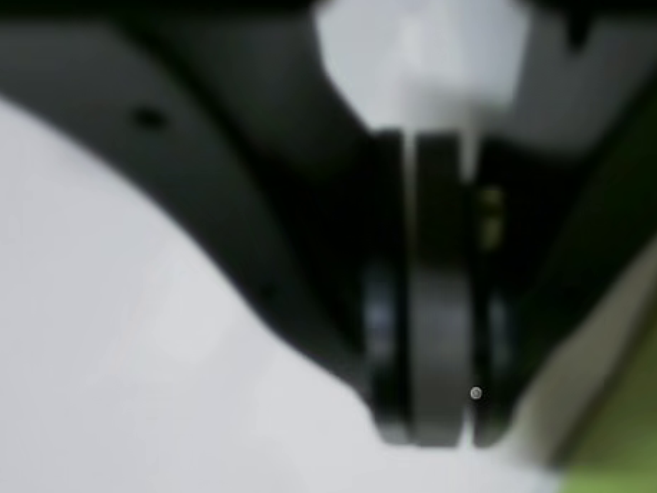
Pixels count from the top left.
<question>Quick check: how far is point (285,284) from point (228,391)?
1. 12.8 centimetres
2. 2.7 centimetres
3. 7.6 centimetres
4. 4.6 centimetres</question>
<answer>3. 7.6 centimetres</answer>
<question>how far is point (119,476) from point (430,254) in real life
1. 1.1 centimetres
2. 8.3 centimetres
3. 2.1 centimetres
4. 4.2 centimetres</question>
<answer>2. 8.3 centimetres</answer>
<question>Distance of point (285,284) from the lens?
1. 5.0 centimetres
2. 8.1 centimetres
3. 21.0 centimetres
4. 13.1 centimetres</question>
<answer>2. 8.1 centimetres</answer>
